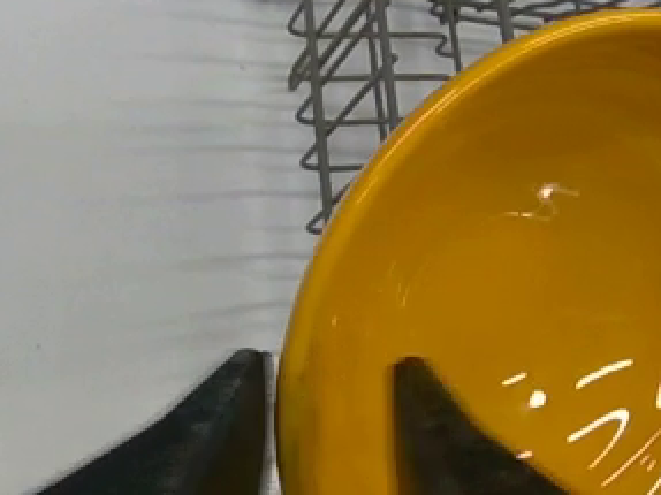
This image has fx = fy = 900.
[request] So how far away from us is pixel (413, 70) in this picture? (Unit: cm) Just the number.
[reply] 57.6
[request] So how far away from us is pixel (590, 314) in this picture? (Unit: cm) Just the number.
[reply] 19.4
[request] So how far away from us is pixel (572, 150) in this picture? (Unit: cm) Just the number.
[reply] 18.1
